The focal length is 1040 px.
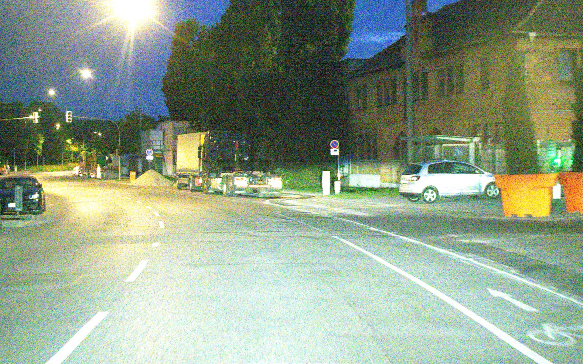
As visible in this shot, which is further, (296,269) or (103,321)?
(296,269)

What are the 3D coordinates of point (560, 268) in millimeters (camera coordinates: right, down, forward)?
(4018, 1335, 15394)

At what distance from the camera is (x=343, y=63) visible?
6585cm

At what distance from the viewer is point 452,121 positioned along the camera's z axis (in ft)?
168

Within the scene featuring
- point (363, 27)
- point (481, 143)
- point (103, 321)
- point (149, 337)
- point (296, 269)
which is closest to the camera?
point (149, 337)

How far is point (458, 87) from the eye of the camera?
166 ft

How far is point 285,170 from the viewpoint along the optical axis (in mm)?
66519

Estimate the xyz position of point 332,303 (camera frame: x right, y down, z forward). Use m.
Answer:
(0.48, 1.39, 11.60)

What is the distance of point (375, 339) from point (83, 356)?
2.55m

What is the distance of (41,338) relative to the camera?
921 cm

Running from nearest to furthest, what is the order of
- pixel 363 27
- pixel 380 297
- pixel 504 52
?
pixel 380 297, pixel 504 52, pixel 363 27

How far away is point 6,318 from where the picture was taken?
10556mm

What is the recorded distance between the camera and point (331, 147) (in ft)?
203

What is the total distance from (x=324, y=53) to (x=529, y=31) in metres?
23.8

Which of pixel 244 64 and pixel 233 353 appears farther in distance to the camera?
pixel 244 64

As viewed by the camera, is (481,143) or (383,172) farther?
(383,172)

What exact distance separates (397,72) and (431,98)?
5.01 metres

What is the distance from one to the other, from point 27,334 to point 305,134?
179 ft

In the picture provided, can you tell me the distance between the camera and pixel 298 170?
65521 mm

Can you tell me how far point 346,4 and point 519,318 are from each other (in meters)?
56.3

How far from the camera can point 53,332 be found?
960cm

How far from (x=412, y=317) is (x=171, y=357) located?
3242 mm

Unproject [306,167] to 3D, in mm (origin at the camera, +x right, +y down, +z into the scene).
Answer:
(1060, -670, 64711)
